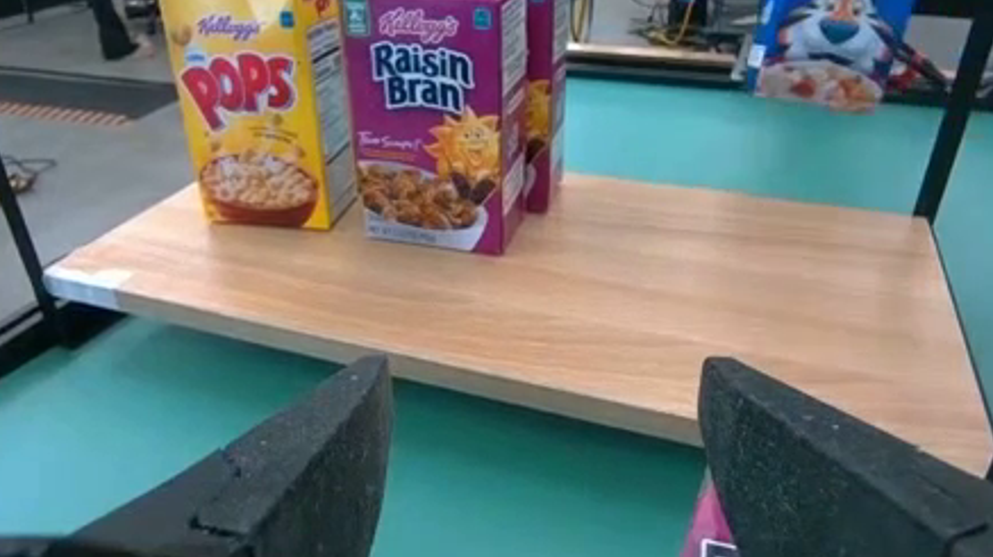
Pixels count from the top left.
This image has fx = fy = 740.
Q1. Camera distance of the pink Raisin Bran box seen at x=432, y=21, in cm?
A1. It's about 30.5 centimeters away.

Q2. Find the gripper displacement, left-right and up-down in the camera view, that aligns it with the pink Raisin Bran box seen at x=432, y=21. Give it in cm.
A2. Roughly 3.1 centimeters left and 4.4 centimeters up.

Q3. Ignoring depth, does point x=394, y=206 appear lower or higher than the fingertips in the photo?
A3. In the photo, point x=394, y=206 appears higher than the fingertips.

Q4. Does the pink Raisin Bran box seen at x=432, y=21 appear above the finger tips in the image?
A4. Yes.

